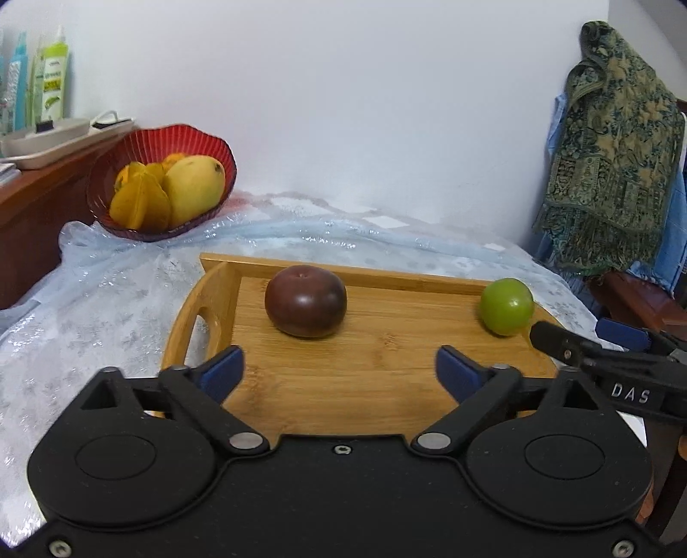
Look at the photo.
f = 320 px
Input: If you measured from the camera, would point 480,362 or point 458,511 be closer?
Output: point 458,511
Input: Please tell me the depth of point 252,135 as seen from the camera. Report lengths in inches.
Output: 22.2
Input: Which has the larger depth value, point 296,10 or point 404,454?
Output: point 296,10
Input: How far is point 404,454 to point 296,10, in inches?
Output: 25.4
